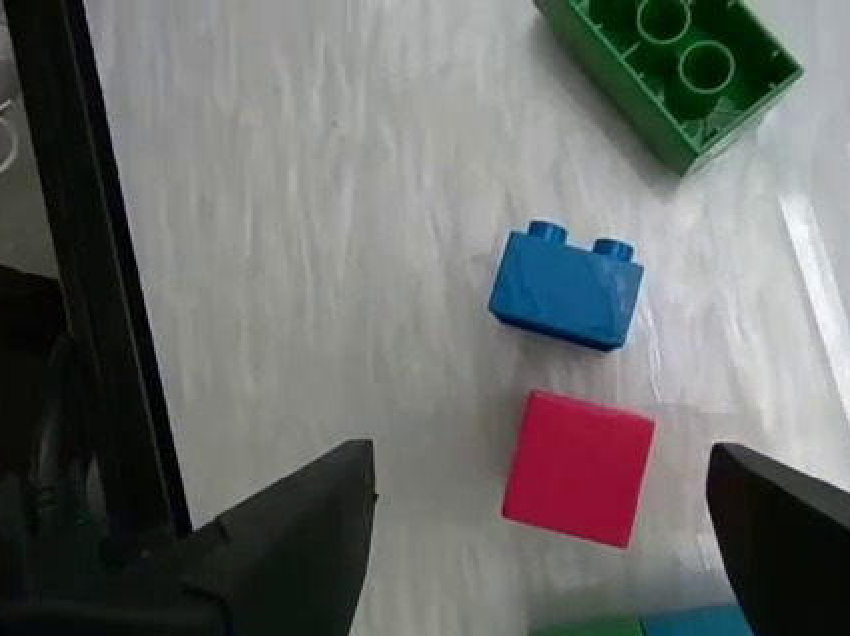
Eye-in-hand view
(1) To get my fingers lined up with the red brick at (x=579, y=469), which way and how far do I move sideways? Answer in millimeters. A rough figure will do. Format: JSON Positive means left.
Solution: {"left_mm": -10}
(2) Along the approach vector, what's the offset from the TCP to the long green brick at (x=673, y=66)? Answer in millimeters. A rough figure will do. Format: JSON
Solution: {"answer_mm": 78}
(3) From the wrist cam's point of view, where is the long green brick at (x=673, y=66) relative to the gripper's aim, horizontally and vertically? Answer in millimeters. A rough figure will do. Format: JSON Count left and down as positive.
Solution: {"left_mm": -34, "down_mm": -68}
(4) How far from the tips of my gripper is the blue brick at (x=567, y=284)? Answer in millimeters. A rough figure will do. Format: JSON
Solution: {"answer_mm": 50}
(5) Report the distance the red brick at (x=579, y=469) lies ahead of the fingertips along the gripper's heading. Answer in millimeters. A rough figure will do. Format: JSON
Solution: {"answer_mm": 31}
